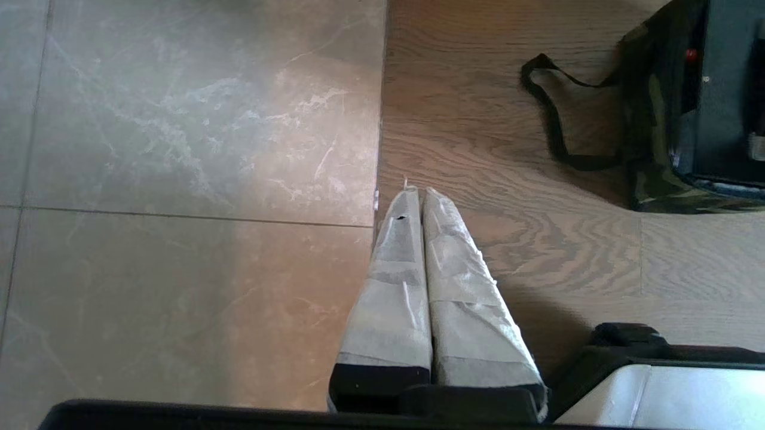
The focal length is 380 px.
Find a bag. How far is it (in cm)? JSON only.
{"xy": [694, 175], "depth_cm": 46.1}
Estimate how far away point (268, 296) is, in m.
0.58
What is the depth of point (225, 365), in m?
0.57
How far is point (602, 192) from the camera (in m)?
0.61
